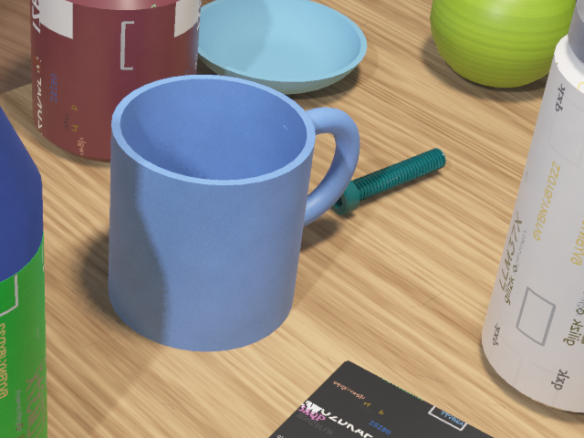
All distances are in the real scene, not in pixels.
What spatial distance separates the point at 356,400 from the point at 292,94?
0.24 metres

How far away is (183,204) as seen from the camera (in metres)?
0.41

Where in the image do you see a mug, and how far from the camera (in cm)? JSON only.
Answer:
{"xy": [214, 233], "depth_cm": 42.2}

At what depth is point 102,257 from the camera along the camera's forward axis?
49.2 centimetres

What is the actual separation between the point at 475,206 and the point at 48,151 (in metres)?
0.19

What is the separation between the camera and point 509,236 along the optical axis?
0.43 m

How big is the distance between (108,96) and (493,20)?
19.3cm

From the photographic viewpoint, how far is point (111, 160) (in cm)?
43.7

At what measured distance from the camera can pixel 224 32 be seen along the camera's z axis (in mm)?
636

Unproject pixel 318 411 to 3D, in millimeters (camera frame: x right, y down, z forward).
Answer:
(8, 61, 390)

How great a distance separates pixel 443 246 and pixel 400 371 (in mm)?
82

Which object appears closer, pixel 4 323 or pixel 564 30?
pixel 4 323

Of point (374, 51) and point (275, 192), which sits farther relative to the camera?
point (374, 51)

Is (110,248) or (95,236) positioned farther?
(95,236)

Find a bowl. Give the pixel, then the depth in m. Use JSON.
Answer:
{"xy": [279, 43], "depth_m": 0.641}

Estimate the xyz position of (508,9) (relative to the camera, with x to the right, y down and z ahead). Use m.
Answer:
(0.104, -0.100, 0.590)

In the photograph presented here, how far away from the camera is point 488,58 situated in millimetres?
600

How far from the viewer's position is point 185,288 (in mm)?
437

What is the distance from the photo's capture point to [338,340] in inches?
18.37
